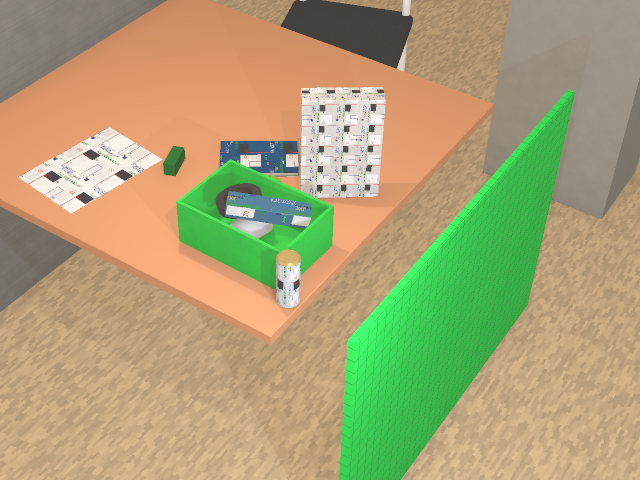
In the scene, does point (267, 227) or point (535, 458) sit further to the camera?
point (535, 458)

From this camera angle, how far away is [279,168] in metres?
2.670

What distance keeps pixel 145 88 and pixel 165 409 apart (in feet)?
2.973

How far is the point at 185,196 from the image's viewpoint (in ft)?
7.888

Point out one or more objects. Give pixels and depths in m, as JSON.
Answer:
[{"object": "book", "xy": [263, 156], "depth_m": 2.706}, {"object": "can", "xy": [288, 278], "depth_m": 2.246}]

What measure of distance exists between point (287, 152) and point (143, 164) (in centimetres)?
37.1

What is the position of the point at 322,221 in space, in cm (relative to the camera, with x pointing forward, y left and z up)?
(237.2, -0.6, 4.2)

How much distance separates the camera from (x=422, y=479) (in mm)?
2799

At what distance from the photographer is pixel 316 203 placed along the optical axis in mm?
2410

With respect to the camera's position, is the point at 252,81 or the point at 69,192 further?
the point at 252,81

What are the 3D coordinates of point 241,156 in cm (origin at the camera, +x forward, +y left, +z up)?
(270.4, 20.3, 21.6)

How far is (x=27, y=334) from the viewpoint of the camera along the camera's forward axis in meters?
3.155

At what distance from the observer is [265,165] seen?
105.44 inches

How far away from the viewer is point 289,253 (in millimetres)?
2247

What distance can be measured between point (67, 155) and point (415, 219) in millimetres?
1340

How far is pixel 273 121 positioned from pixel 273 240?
0.491m

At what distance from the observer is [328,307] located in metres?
3.275

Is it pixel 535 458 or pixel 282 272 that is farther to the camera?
pixel 535 458
